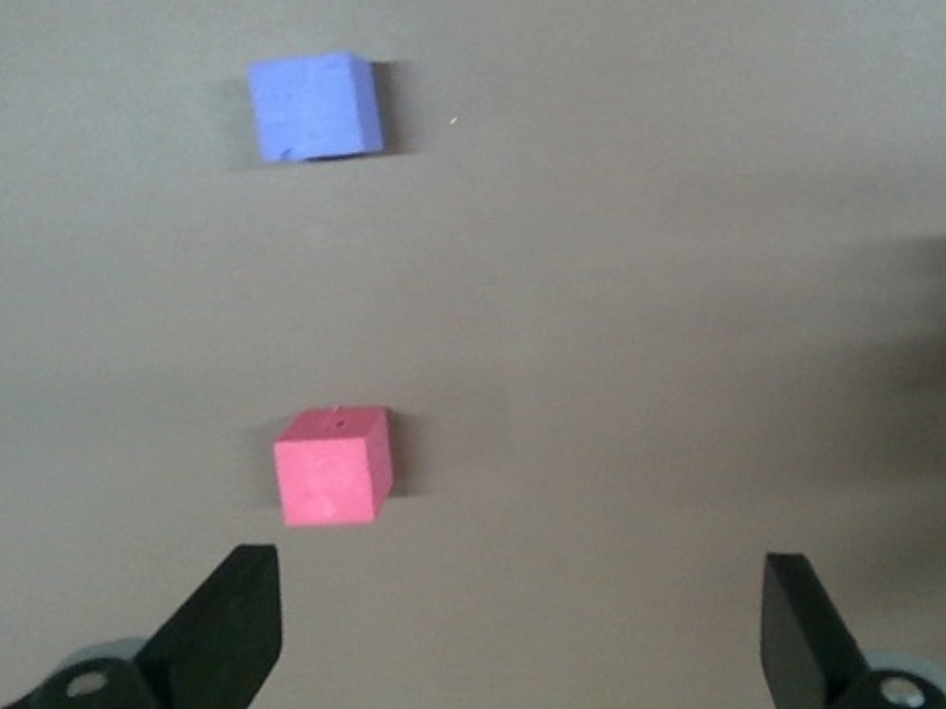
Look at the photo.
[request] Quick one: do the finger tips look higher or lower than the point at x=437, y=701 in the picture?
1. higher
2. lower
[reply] 1. higher
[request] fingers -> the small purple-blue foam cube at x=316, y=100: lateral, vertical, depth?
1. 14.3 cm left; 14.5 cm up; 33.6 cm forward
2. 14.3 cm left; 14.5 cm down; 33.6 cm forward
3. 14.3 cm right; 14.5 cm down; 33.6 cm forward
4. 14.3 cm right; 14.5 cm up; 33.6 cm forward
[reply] 1. 14.3 cm left; 14.5 cm up; 33.6 cm forward
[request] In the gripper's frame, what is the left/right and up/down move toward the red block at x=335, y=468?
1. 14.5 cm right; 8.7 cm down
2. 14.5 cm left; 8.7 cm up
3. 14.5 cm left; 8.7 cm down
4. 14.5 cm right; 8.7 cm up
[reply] 3. 14.5 cm left; 8.7 cm down
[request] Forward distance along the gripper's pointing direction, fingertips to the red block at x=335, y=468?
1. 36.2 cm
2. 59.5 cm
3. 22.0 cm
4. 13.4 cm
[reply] 1. 36.2 cm
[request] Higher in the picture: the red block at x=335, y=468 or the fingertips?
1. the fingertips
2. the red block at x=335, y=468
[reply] 2. the red block at x=335, y=468
